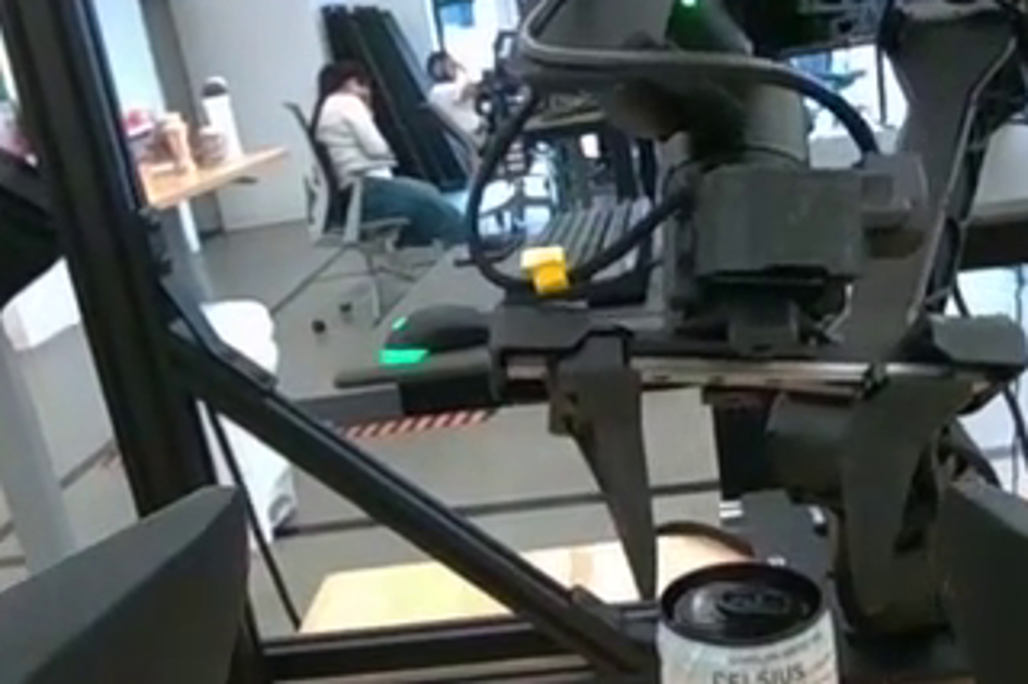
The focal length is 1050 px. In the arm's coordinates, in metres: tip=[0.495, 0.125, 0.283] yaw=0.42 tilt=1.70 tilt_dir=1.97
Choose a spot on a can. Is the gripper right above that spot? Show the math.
Can: at (746, 627)
Where the gripper would land: below the image
Error right in the image: about 0.045 m
Error up in the image: about 0.199 m
Image right, in the arm's axes = (cos(yaw), sin(yaw)) = (cos(0.42), sin(0.42)) = (0.913, 0.408)
Image up, in the arm's axes = (-sin(yaw), cos(yaw)) = (-0.408, 0.913)
Move = error right * image right + error up * image up = 0.045 * (0.913, 0.408) + 0.199 * (-0.408, 0.913) = (-0.040, 0.200) m
Target = tip + move = (0.495, 0.125) + (-0.040, 0.200) = (0.455, 0.325) m
Length of the move = sqrt((-0.040)^2 + 0.200^2) = 0.204 m
Lined up (within 0.02 m)? 0.204 >= 0.02, so no
